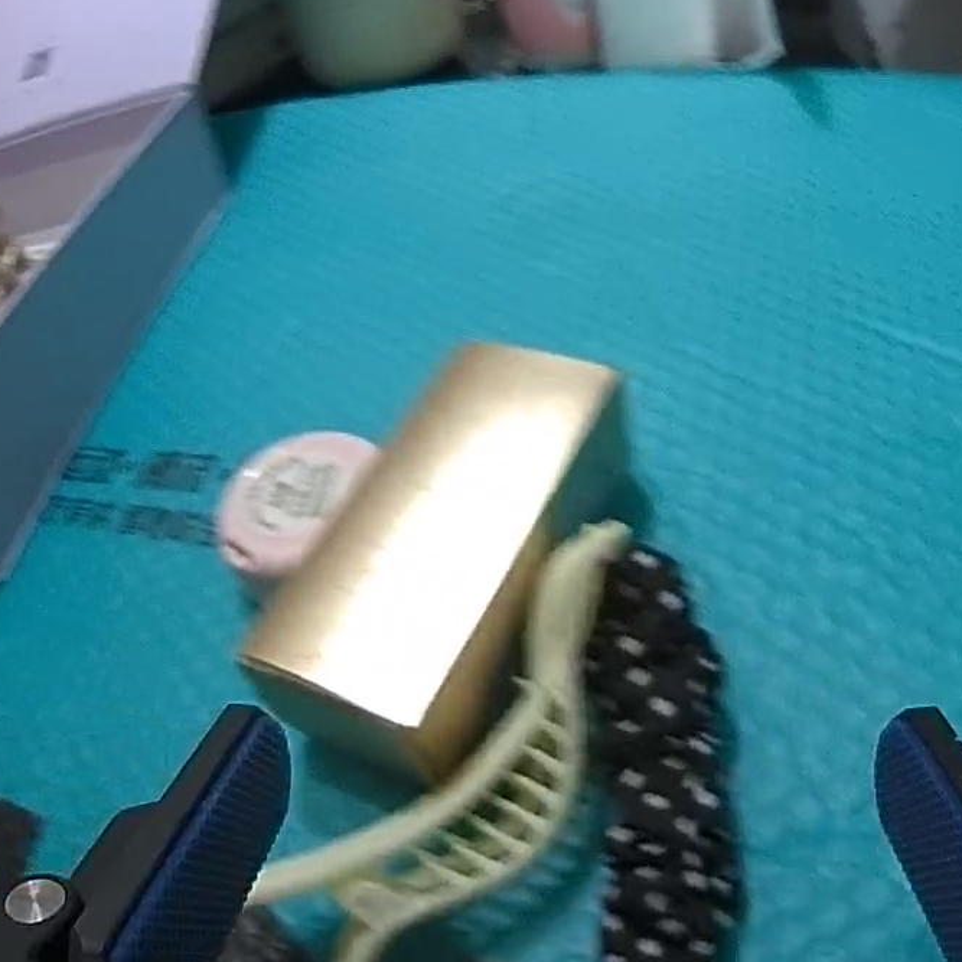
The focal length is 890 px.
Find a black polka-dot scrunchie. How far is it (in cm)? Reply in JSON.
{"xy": [654, 672], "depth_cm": 16.9}
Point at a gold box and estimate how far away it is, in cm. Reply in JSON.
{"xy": [388, 646], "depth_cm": 16.4}
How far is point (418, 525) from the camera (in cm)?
18.4
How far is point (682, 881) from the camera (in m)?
0.142
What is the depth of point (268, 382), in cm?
28.0
